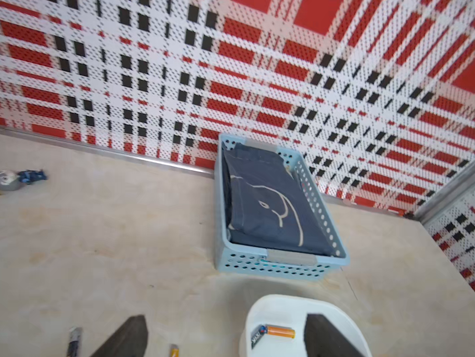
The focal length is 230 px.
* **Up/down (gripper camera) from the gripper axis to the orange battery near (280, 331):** down
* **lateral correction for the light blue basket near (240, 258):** right
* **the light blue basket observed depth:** 34 cm
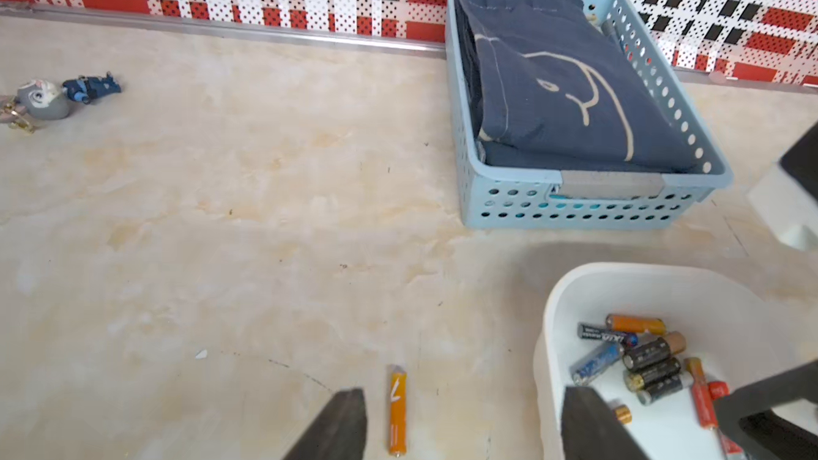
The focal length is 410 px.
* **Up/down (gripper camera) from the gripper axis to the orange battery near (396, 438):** down
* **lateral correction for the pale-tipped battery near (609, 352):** right
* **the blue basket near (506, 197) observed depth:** 32 cm
